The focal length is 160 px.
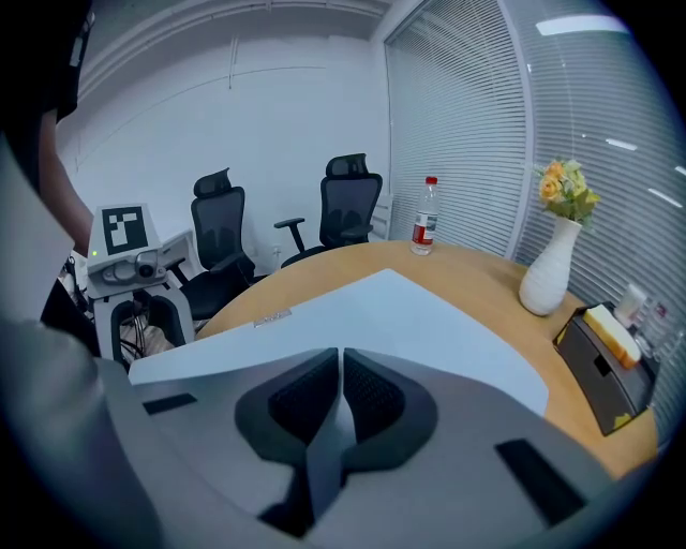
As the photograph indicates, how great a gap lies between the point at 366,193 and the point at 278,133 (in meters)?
1.004

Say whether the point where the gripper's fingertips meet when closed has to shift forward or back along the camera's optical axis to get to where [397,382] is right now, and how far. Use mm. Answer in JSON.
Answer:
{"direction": "back", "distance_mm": 53}

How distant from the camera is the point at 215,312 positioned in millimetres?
703

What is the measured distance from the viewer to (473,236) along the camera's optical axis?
0.694m

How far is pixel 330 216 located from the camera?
4.066 ft

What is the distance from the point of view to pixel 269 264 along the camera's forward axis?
1.670 m

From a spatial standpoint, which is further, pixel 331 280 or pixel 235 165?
pixel 235 165

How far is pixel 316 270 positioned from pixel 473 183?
85.2 centimetres

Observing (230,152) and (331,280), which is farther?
(230,152)

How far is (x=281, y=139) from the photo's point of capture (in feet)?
3.777

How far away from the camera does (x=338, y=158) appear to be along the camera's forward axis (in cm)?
106.8

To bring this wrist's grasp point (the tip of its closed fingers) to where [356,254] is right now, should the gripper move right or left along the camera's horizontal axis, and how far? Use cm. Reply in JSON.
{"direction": "right", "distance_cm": 4.1}

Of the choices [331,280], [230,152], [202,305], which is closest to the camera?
[331,280]

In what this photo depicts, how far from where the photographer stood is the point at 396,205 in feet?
4.377

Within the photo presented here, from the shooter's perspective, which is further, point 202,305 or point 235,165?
point 235,165

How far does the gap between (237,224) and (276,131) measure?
0.938 meters

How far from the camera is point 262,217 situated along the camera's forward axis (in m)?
1.419

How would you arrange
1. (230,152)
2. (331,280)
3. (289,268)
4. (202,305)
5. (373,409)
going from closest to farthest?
(373,409), (331,280), (289,268), (202,305), (230,152)

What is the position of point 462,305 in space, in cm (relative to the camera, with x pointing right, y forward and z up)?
(23.3, 27.5, -7.1)

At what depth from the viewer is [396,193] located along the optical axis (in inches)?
51.09

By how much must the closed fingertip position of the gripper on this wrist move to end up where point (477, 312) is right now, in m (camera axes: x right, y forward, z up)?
(0.260, 0.146, -0.030)

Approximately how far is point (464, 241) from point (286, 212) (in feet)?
4.818

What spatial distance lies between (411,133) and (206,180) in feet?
4.987

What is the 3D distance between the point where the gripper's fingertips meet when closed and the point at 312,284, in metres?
0.254

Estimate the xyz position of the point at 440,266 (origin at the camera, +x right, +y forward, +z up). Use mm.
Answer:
(266, 414, 8)

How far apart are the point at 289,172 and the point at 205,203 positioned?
2.517ft

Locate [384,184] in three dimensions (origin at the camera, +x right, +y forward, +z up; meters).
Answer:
(0.364, 1.378, 0.785)
